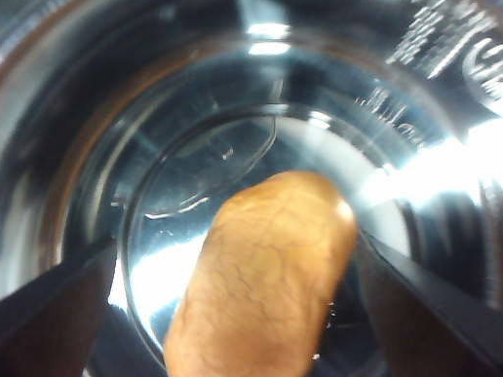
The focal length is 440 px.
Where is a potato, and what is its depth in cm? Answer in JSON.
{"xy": [251, 314], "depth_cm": 13.3}
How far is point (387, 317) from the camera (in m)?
0.106
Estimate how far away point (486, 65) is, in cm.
14.1
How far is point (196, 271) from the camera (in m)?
0.144
